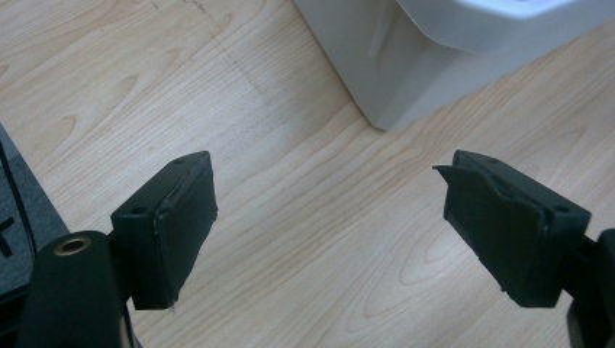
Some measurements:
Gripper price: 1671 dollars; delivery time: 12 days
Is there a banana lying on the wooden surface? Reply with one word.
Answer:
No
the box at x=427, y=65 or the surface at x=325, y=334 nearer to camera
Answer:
the box at x=427, y=65
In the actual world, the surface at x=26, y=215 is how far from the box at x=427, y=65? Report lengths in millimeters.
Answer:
1053mm
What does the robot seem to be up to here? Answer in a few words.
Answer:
Approaching a plastic container, gripper open
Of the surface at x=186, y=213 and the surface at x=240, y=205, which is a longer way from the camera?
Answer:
the surface at x=240, y=205
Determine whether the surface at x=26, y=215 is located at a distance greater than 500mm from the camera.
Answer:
yes
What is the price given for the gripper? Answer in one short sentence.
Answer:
The gripper's price is 1671 dollars.
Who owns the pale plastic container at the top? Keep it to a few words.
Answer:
Can't tell from the photo
